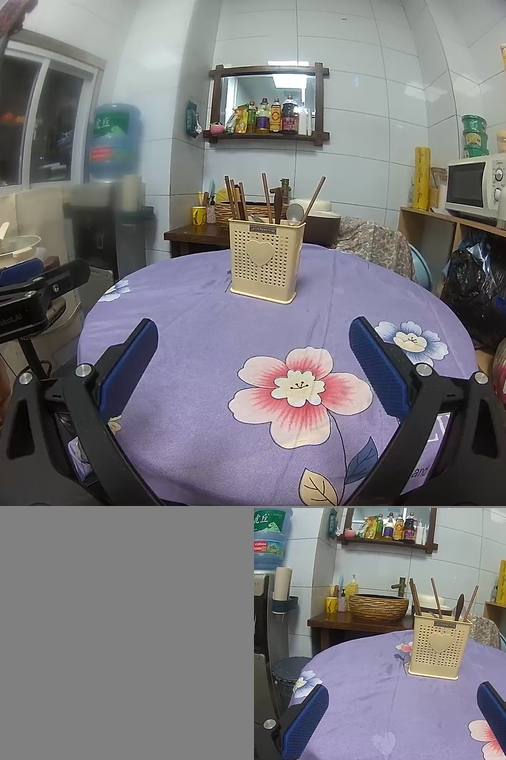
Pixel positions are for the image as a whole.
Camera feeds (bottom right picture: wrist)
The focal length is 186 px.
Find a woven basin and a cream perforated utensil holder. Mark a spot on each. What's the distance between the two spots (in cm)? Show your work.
Woven basin: pixel (378, 607), depth ≈ 101.0 cm
Cream perforated utensil holder: pixel (437, 646), depth ≈ 44.6 cm
Difference across the image ≈ 27.3 cm
Depth difference = 101.0 − 44.6 = 56.4 cm
Straight-line distance = √(difference across the image² + depth difference²) = √(27.3² + 56.4²) = 62.7 cm
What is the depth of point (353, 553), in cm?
132.2
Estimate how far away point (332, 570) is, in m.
1.294
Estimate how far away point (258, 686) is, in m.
0.786
